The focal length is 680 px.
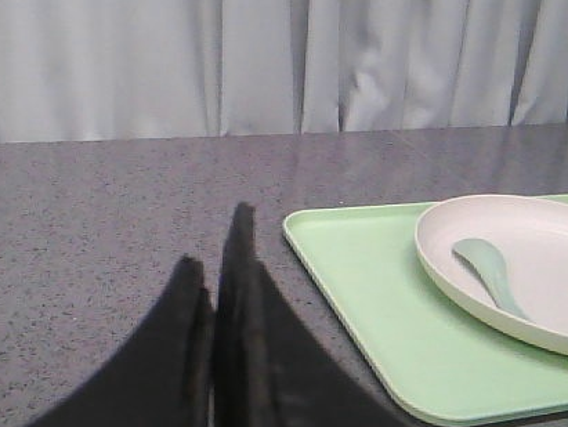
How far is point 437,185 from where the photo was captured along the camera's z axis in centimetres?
75.8

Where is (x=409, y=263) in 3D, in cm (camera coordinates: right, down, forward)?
(10.5, 4.1, 59.0)

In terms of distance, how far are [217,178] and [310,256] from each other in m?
0.182

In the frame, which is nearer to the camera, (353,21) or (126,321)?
(126,321)

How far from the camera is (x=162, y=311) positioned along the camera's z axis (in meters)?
0.101

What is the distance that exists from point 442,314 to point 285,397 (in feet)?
1.537

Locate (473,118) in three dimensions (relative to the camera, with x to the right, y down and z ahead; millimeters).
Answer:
(261, -133, 960)

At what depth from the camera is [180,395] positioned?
7.5cm

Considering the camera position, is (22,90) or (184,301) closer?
(184,301)

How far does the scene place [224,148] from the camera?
80.0 cm

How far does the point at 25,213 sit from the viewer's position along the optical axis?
61.1 cm

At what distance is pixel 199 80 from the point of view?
2.633ft

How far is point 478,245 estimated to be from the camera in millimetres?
597

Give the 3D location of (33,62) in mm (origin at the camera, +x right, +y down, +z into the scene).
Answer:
(-279, -168, 729)

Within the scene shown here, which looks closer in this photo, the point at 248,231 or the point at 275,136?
the point at 248,231

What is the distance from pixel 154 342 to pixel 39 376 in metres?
0.371

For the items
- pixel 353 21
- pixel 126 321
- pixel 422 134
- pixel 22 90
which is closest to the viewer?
pixel 126 321

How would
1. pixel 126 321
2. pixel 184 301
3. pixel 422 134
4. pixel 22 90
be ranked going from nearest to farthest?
pixel 184 301, pixel 126 321, pixel 22 90, pixel 422 134

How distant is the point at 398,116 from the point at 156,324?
84.9 cm

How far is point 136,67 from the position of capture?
768 millimetres

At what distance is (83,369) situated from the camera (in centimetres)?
43.4

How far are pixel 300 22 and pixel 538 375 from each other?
1.636 feet

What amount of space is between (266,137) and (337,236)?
0.264 metres
